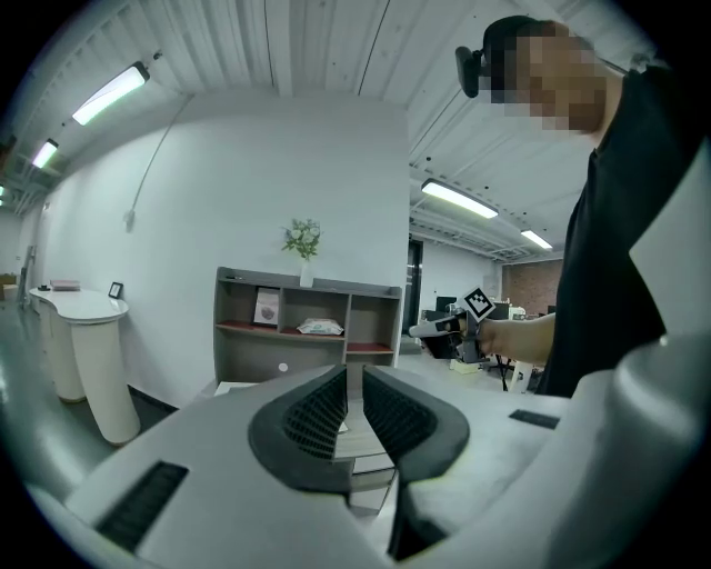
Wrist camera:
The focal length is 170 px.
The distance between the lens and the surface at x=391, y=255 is 96 centimetres.
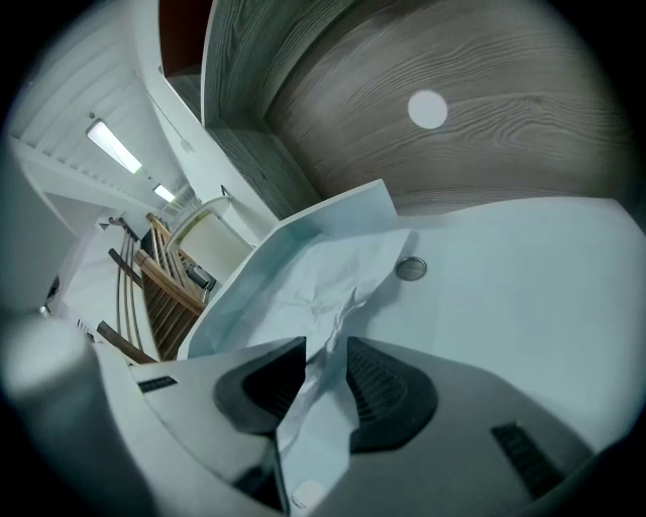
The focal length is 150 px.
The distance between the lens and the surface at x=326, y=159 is 28 centimetres.
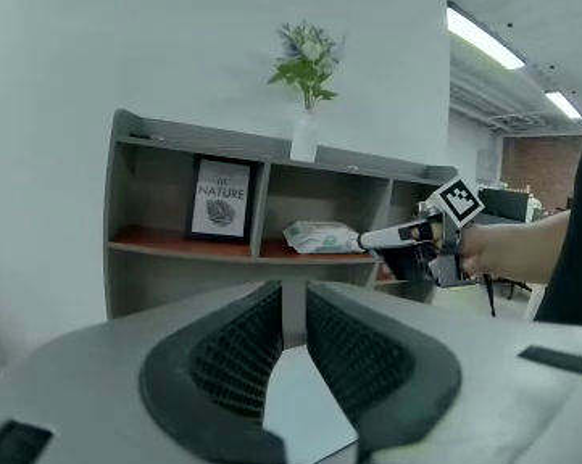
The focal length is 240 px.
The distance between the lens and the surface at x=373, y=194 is 63 centimetres.
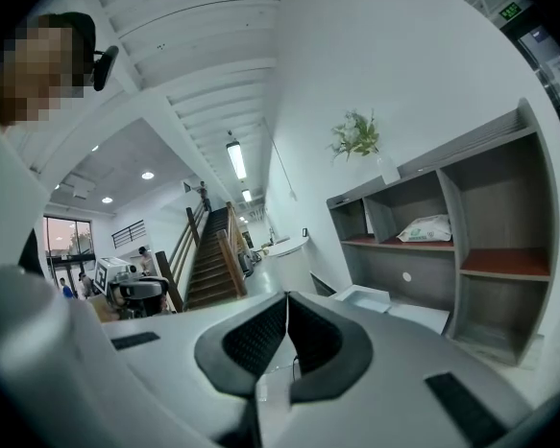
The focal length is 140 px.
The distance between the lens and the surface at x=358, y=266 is 83 centimetres.
